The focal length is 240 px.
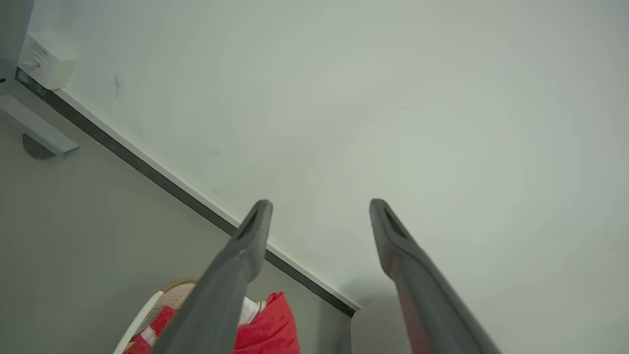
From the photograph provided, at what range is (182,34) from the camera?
0.489m

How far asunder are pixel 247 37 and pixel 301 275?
0.701 metres

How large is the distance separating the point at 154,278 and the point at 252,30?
0.570m

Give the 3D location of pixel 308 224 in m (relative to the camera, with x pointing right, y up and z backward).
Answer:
(-0.019, -0.110, -0.718)

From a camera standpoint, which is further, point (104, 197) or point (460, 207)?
point (460, 207)

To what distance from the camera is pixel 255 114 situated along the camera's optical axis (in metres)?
0.566

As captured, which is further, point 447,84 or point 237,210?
point 237,210

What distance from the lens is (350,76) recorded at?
51.6 centimetres

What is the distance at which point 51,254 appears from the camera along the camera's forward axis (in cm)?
40.7

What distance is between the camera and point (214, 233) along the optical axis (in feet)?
2.328

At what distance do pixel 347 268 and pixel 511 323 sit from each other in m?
0.718

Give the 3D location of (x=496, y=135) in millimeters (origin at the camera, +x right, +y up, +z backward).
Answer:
(435, 125, -559)

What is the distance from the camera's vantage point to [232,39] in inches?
19.32

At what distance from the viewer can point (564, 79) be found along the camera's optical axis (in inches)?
19.18

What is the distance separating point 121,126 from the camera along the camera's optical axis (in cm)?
59.3

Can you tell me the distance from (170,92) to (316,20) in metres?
0.366

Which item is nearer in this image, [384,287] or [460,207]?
[460,207]

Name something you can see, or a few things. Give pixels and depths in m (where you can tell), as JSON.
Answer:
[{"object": "clothing", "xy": [267, 330], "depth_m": 0.462}, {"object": "basket", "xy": [147, 314]}]
